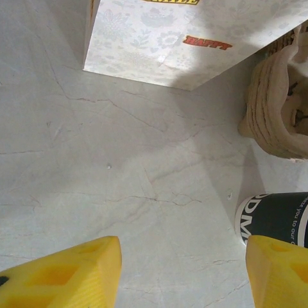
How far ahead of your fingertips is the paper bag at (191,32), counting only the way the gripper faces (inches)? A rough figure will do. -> 5 in from the fingertips.
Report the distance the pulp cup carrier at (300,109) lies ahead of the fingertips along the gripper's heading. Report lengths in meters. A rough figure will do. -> 0.21 m forward.
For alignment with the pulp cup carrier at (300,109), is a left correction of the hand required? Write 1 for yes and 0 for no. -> 0
